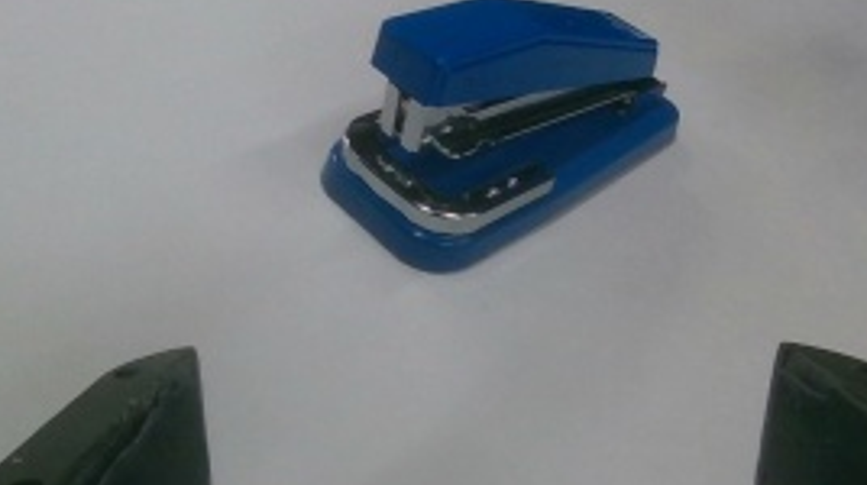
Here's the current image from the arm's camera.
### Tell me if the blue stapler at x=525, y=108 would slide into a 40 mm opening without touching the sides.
No

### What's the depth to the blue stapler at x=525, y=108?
21.1 cm

